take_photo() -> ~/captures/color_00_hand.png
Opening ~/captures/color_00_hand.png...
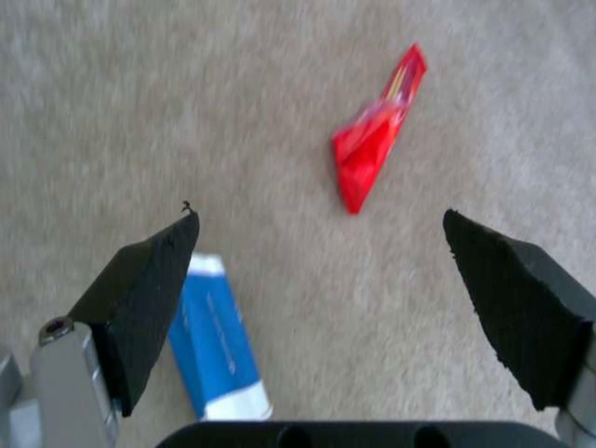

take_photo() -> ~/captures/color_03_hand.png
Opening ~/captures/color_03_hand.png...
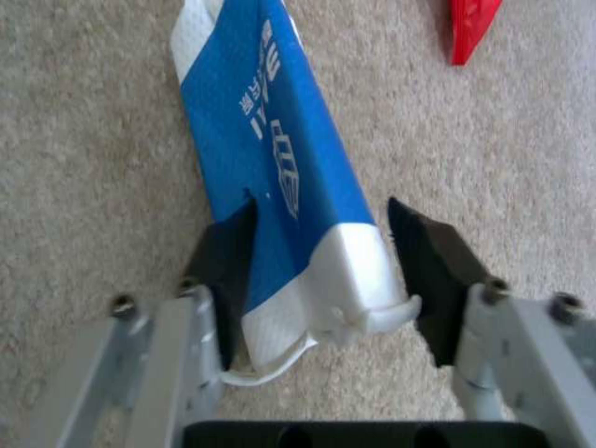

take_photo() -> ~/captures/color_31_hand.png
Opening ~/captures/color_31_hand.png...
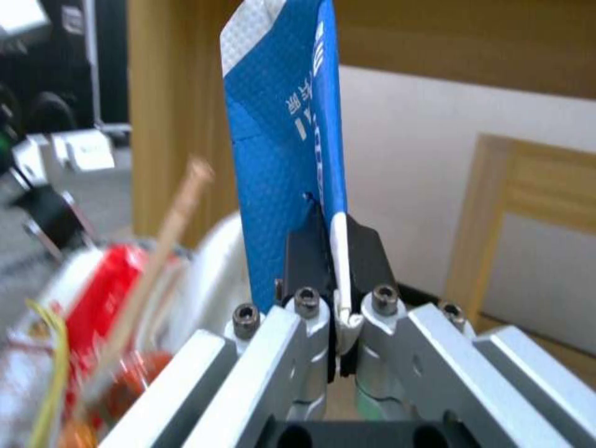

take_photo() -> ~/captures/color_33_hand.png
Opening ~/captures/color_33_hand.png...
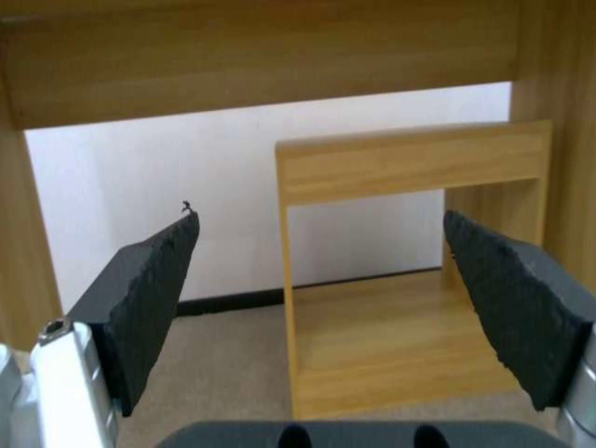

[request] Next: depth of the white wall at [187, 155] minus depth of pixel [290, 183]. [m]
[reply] The white wall at [187, 155] is 0.402m farther back.
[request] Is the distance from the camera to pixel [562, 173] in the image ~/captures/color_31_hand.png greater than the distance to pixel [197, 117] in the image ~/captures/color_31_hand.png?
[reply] Nope.
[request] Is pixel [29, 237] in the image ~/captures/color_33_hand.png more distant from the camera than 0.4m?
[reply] Yep.
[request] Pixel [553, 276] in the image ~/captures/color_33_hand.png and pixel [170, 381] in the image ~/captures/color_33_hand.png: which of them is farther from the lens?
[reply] Pixel [170, 381] in the image ~/captures/color_33_hand.png is the more distant one.
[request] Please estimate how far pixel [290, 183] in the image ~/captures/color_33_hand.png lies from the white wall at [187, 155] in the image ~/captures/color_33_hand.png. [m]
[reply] Around 0.556m.
